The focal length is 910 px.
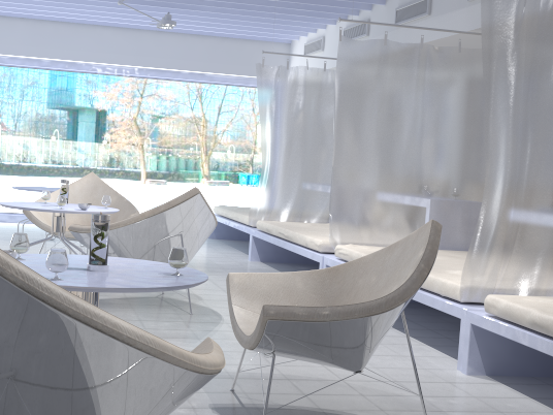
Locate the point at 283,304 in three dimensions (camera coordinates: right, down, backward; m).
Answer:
(0.03, 0.39, -3.70)

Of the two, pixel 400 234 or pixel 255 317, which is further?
pixel 400 234

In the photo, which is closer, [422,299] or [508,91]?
[508,91]

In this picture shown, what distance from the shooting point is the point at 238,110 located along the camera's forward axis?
43.4 feet

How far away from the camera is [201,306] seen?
5775mm

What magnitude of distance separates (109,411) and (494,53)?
3098 millimetres

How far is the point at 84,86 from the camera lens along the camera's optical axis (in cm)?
1264

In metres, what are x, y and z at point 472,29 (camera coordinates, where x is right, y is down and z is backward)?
(1.42, -1.30, -6.78)

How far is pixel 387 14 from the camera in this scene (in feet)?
27.6

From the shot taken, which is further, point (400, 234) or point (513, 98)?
point (400, 234)

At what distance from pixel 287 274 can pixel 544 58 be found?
169cm

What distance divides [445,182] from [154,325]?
2.70m

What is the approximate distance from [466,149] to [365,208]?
883 mm

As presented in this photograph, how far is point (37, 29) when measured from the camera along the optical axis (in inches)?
422

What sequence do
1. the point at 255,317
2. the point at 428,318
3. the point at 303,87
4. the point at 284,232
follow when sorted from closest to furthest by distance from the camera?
the point at 255,317
the point at 428,318
the point at 284,232
the point at 303,87

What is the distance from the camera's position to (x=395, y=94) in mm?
6627

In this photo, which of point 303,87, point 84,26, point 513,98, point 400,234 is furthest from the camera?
point 84,26

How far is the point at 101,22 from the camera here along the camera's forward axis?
10.9m

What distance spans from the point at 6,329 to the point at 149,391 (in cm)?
34

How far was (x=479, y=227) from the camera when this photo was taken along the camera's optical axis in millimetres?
4473

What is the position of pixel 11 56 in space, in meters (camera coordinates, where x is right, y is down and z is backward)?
(-3.17, -1.81, -10.77)

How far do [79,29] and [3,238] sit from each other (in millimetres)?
3111

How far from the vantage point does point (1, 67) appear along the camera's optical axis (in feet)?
40.5
